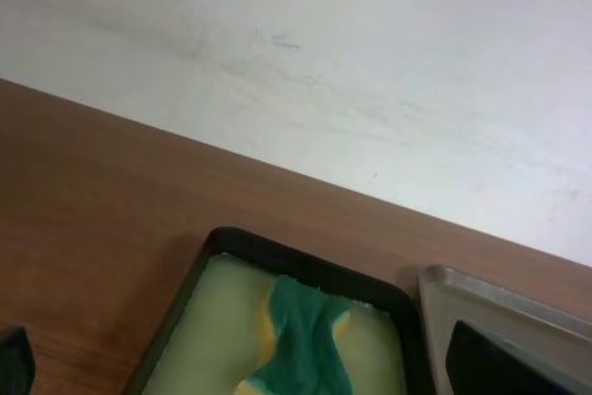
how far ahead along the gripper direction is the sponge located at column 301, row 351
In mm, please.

147 millimeters

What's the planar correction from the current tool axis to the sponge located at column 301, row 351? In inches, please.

Right: 1.6 inches, then down: 6.1 inches

